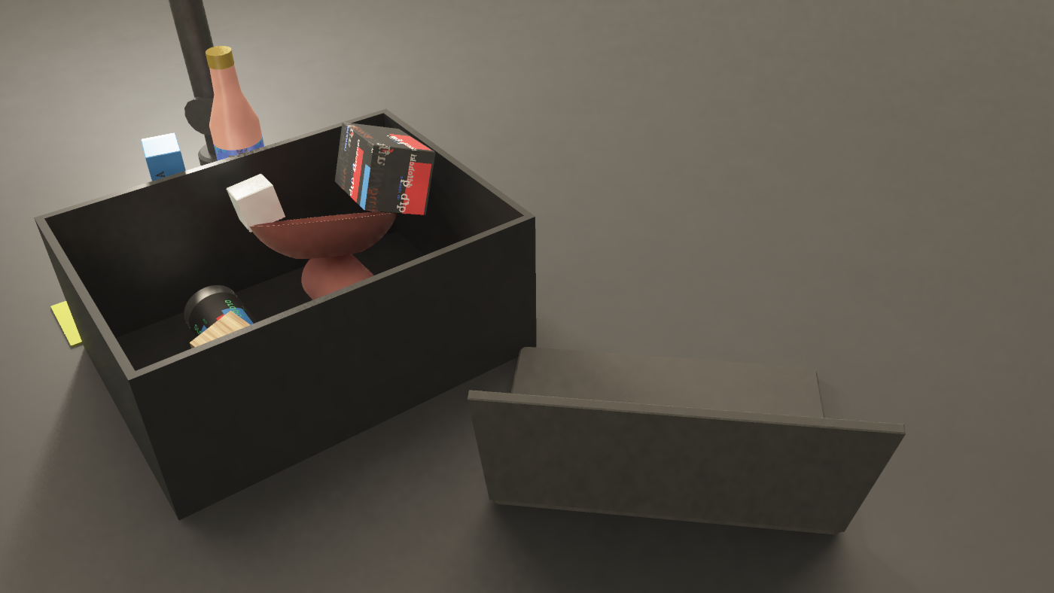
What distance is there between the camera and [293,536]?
2.735ft

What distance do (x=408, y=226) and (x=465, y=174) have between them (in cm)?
20.2

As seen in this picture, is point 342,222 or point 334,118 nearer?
point 342,222

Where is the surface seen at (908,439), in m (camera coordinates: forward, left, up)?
(0.919, -0.371, -0.139)

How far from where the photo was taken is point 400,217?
1.19m

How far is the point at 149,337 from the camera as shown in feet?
3.45

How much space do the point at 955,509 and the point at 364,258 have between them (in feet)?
2.33

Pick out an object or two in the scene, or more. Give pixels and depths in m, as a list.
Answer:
- laptop [676, 442]: 0.715 m
- block [255, 202]: 1.000 m

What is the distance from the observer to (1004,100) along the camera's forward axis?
150.5cm

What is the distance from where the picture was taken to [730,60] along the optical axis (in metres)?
1.64

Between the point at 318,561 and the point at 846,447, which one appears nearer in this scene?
the point at 846,447

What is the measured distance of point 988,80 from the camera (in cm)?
156.6

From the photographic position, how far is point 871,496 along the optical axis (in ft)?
2.83

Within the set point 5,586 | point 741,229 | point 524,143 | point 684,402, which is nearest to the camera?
point 5,586

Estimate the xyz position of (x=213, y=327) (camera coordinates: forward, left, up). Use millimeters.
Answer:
(882, 293, -29)

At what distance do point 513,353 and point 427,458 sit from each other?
0.542 feet

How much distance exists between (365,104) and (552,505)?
88.3 cm

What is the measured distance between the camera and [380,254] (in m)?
1.18
